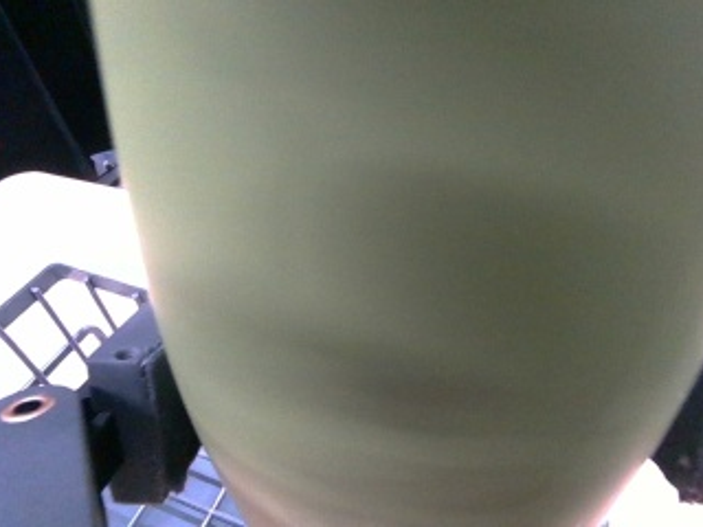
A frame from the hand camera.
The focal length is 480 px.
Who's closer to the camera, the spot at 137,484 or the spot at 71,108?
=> spot at 137,484
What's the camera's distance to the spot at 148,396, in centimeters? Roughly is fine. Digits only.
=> 7
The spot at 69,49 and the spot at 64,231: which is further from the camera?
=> spot at 69,49
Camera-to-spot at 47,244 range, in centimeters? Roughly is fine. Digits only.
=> 38
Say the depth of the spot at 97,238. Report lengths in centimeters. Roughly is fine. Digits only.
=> 39
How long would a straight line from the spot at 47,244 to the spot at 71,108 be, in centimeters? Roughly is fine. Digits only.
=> 88
